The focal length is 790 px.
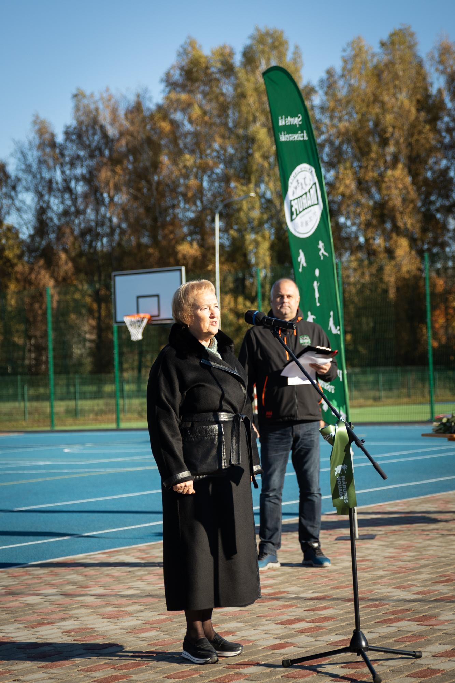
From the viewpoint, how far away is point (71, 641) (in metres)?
4.62

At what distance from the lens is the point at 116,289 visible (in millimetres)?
26516

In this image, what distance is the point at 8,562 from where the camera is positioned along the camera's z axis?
7.21 metres

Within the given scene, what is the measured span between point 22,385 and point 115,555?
25.7 m

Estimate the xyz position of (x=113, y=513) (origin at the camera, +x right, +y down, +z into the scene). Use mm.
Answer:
(-1429, 2150, 9953)

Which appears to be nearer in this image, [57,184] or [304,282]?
[304,282]

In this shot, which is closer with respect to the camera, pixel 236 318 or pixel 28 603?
pixel 28 603

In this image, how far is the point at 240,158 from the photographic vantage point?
4103cm

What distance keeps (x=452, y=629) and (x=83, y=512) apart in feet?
21.3

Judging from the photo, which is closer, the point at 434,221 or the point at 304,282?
the point at 304,282

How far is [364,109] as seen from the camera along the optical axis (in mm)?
40719

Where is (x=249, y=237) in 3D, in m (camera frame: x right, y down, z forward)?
(1.09, -5.15, 39.44)

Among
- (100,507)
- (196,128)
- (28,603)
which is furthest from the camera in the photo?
(196,128)

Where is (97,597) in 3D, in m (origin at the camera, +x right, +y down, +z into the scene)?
(-0.93, 1.84, 5.70)

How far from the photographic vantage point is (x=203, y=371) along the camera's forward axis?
13.8 feet

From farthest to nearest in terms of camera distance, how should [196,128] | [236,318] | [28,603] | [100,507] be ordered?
[196,128], [236,318], [100,507], [28,603]

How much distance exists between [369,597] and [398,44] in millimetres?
41381

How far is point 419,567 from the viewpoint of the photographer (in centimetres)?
611

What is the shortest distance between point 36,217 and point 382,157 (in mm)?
19564

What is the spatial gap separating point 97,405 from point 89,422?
72 cm

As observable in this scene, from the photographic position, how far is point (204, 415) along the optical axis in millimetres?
4164

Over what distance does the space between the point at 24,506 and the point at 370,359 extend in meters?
19.4

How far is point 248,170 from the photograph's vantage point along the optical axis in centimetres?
4053
